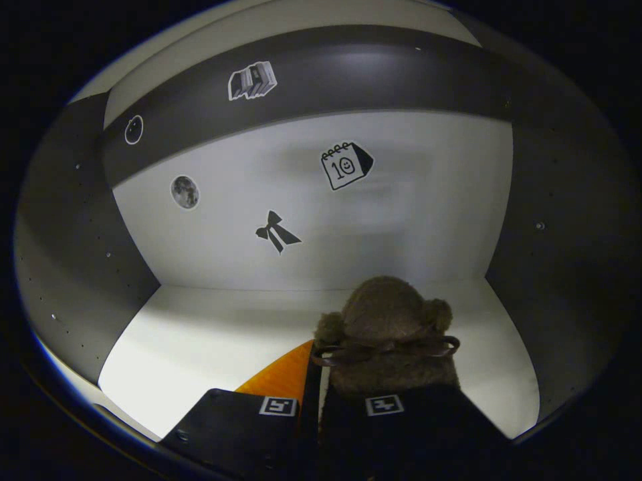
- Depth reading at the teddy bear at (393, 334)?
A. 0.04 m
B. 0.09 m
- B.
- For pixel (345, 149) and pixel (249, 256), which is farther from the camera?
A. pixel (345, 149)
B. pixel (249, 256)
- B.
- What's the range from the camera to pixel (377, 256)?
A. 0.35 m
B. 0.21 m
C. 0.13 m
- B.
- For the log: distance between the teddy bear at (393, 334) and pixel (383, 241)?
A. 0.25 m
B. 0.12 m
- B.
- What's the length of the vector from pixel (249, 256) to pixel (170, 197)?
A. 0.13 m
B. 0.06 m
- A.
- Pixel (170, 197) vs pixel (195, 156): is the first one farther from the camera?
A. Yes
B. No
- A.
